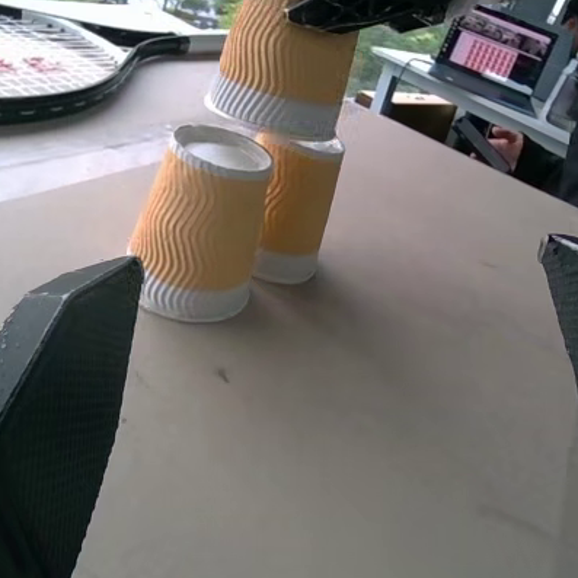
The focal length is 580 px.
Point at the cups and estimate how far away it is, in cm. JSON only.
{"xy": [198, 226], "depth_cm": 27.4}
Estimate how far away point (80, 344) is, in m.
0.075
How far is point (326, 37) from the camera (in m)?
0.289
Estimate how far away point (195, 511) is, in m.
0.205
